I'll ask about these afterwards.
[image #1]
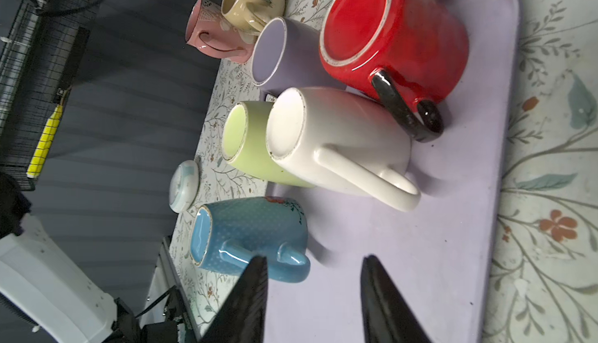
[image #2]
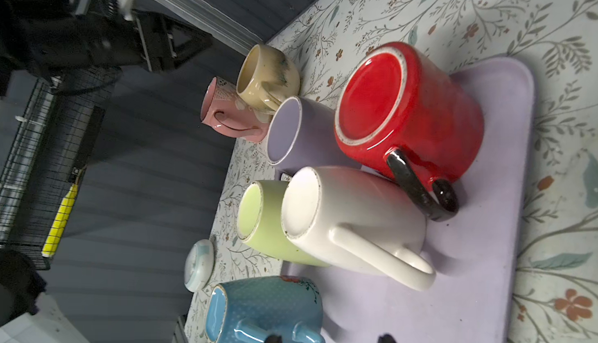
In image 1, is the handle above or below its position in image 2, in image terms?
above
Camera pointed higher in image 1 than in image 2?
no
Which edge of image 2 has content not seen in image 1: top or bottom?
top
